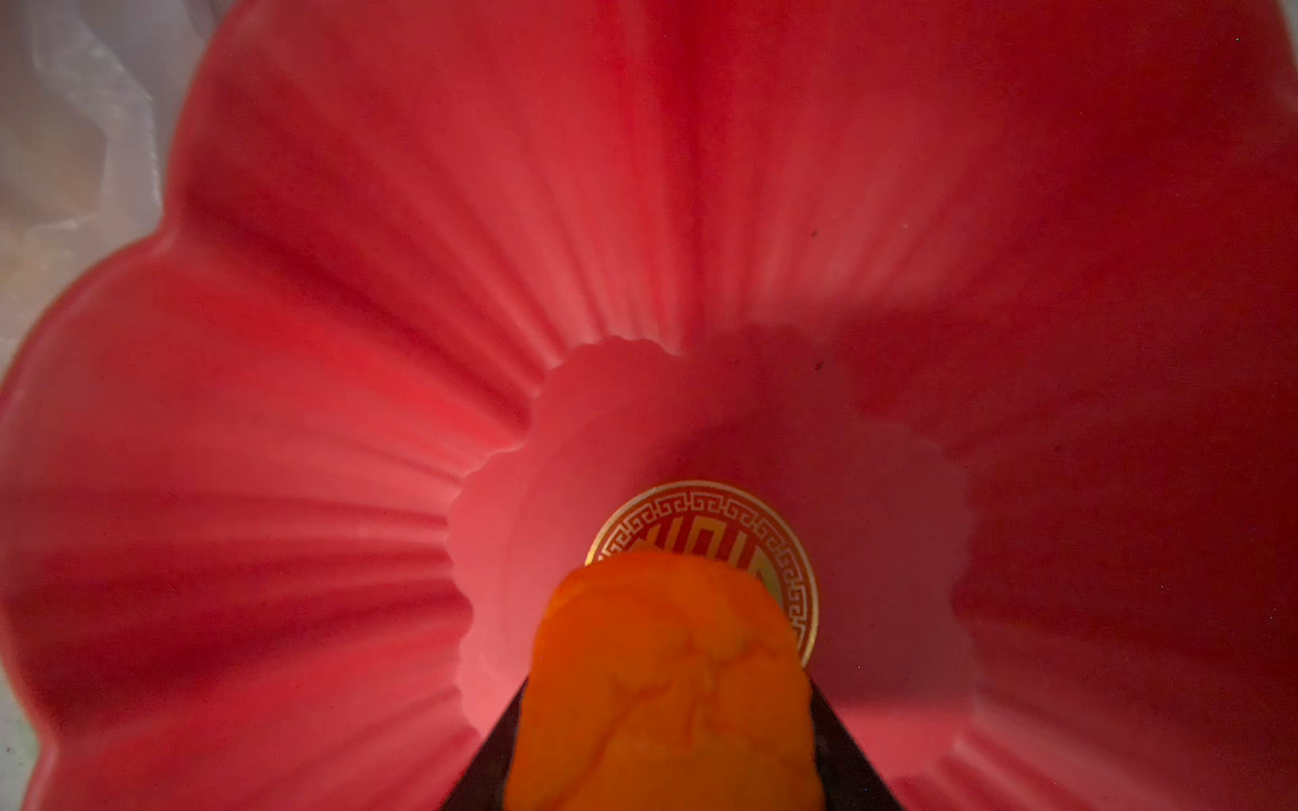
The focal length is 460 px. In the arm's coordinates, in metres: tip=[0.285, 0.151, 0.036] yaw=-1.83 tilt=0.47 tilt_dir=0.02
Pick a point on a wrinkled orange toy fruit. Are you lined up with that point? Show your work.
Wrinkled orange toy fruit: pixel (669, 688)
Where the gripper would land: (665, 627)
Gap right in the image ≈ 0.007 m
Gap up in the image ≈ 0.014 m (measured in the arm's xy plane; from this camera angle, the point appears below the landing spot)
Image right, in the arm's axes = (cos(yaw), sin(yaw)) = (cos(-1.83), sin(-1.83)) = (-0.256, -0.967)
Image up, in the arm's axes = (-sin(yaw), cos(yaw)) = (0.967, -0.256)
Move = gap right × image right + gap up × image up = 0.007 × (-0.256, -0.967) + 0.014 × (0.967, -0.256) = (0.012, -0.010) m
Goal = tip + move = (0.285, 0.151) + (0.012, -0.010) = (0.297, 0.141) m
Length of the move = √(0.012² + (-0.010)²) = 0.016 m
Lined up (within 0.02 m)? 0.016 < 0.02, so yes
